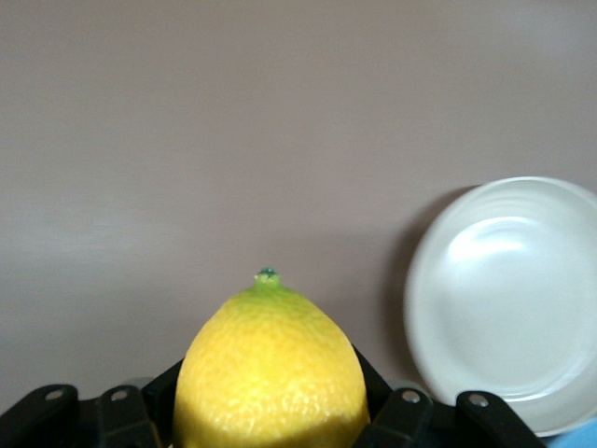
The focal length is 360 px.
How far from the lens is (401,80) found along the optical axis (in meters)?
0.296

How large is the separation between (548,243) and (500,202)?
0.180 feet

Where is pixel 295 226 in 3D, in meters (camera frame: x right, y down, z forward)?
(-0.005, -0.001, 0.280)

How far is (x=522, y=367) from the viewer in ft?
0.939

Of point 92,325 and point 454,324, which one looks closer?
point 92,325

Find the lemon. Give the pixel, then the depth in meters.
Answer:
[271,365], 0.098 meters

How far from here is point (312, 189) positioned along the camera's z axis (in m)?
0.283

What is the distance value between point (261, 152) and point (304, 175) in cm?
3.7

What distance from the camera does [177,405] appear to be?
0.101m

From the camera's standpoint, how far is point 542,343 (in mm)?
288

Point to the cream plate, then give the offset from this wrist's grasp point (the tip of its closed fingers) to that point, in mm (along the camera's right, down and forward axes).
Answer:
(508, 299), offset (176, -5, 123)

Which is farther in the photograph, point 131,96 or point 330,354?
point 131,96

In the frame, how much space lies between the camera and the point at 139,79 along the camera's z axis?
0.270 m

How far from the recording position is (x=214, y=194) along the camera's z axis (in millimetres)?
274

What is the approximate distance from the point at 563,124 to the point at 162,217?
13.59 inches

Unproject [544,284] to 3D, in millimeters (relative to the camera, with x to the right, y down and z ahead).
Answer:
(197, 46, 290)

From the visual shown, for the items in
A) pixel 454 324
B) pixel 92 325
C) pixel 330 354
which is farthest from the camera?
pixel 454 324

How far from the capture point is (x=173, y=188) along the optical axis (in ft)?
0.887

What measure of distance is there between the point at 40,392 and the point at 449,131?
0.306 meters
